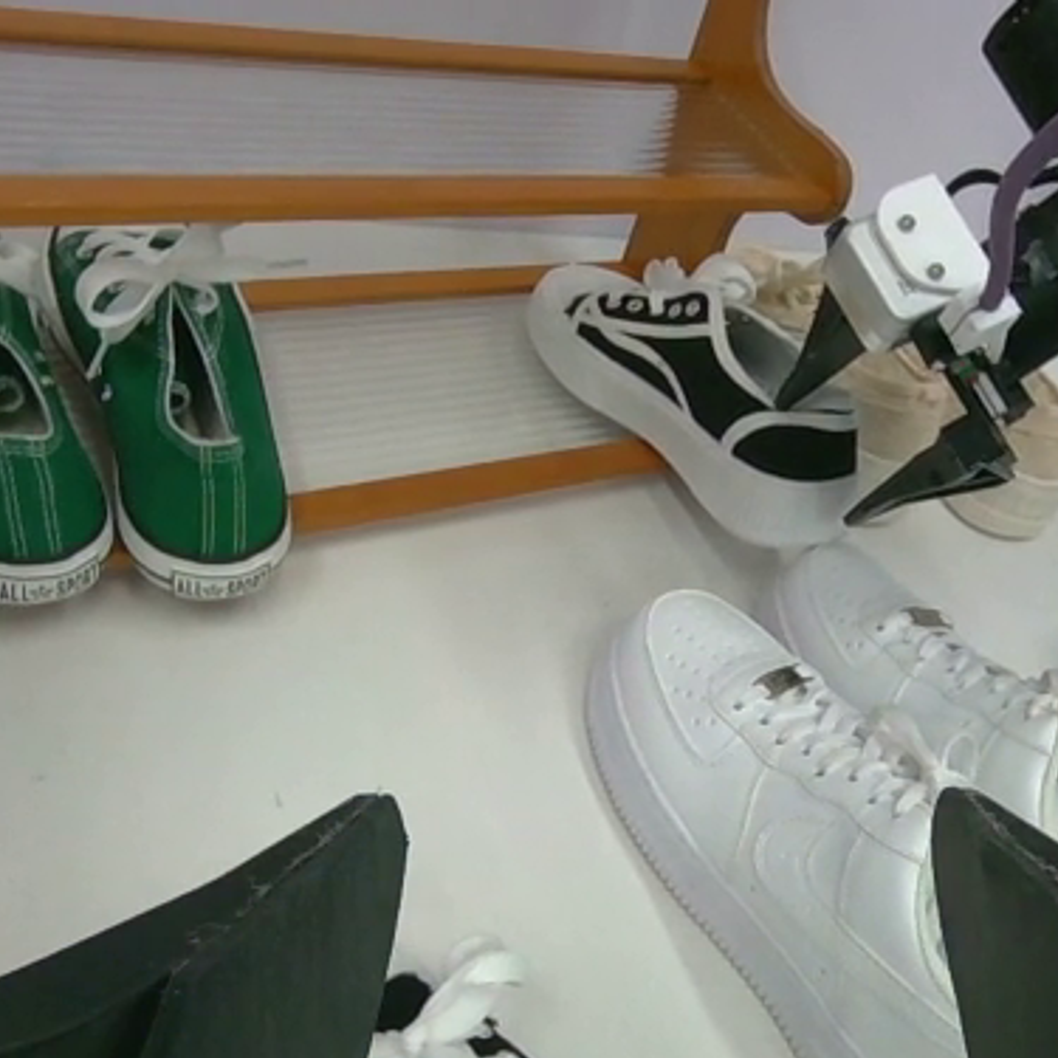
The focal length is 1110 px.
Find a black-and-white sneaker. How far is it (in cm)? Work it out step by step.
Location: (672, 354)
Edge pixels: (655, 447), (769, 318)
Size in the image = √((769 − 655)² + (447 − 318)²) = 172 px
Physical size ≈ 9.1 cm
Distance from the camera = focal length × physical size ÷ size in the image = 1110 × 9.1 ÷ 172 = 58.7 cm
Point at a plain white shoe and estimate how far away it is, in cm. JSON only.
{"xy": [884, 650], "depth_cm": 50.8}
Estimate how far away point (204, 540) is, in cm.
43.8
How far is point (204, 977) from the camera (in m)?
0.087
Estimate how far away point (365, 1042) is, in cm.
13.2
